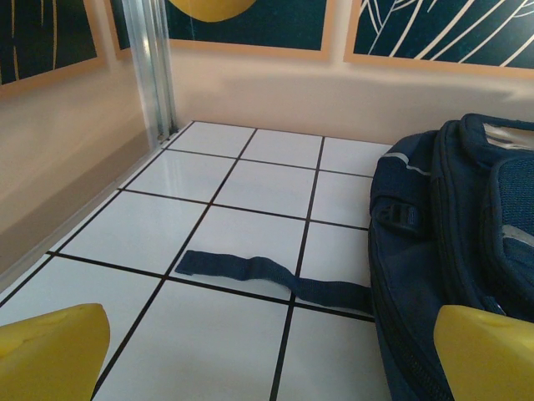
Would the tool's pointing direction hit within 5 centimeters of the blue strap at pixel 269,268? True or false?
false
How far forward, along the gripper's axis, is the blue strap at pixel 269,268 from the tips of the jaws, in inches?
5.6
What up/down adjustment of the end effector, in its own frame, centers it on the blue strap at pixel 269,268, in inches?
down by 3.5
